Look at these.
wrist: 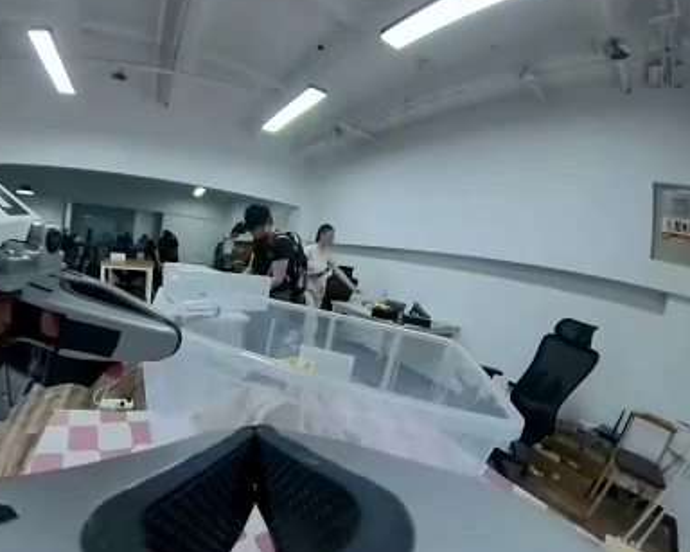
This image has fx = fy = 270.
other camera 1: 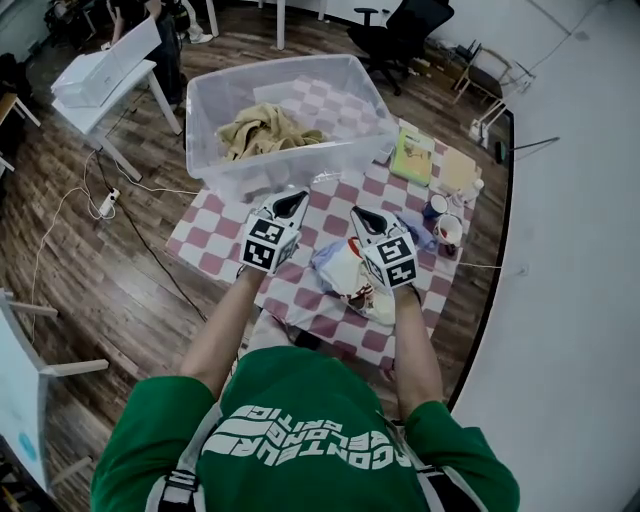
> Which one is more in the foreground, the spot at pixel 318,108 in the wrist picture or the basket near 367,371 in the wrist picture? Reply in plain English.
The closer one is the basket near 367,371 in the wrist picture.
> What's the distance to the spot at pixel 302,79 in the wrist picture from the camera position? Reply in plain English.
Roughly 2.85 m.
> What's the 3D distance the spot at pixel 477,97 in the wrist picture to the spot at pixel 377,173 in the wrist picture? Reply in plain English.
Somewhere around 1.59 m.
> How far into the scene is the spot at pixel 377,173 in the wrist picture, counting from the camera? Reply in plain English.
Estimated at 3.85 m.
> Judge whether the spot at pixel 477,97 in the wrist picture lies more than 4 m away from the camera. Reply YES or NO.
NO
